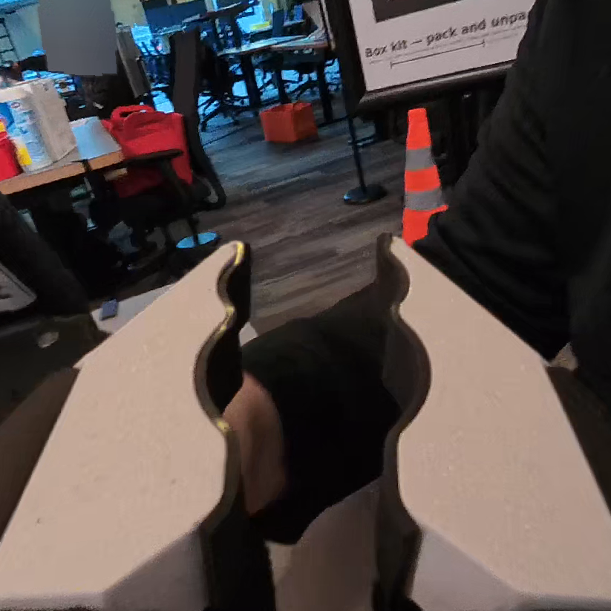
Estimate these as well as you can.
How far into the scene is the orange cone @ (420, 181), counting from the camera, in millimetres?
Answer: 1760
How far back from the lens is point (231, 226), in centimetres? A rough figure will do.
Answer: 344
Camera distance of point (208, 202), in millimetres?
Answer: 2457
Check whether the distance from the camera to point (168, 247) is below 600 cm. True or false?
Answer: true
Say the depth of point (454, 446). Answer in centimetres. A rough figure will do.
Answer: 8
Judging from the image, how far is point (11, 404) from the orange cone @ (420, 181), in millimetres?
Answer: 1706
